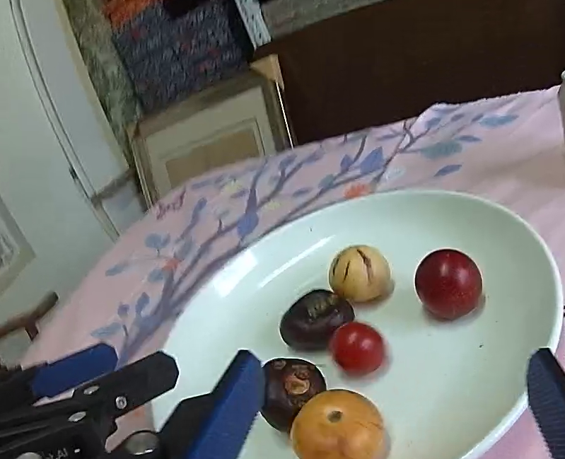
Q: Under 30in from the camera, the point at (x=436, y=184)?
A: Yes.
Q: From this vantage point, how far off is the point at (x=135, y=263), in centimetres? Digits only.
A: 55
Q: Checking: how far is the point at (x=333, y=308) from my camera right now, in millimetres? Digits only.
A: 264
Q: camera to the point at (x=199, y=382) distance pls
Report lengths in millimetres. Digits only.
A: 276
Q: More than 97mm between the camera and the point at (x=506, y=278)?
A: Yes.
